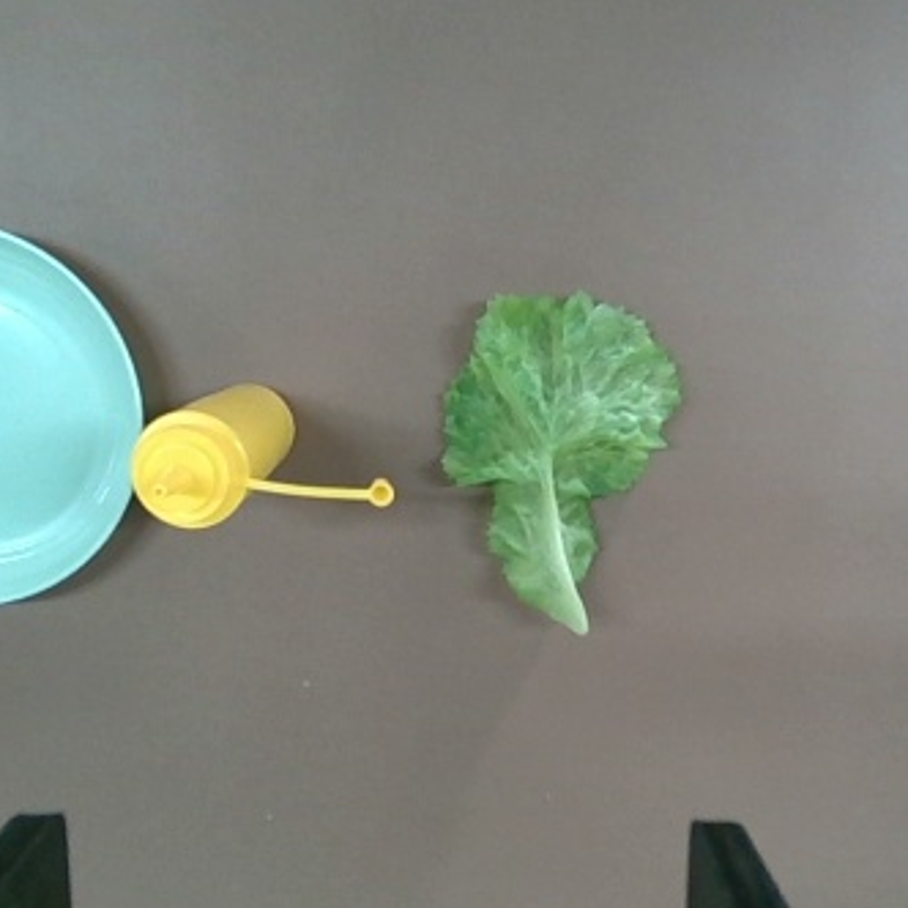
Would the horizontal pixel coordinate of the centre be larger than that of the yellow squeeze bottle at 211,455? Yes.
Cutting the print down the middle and keeping only the right piece, would you still have most of the yellow squeeze bottle at 211,455? No.
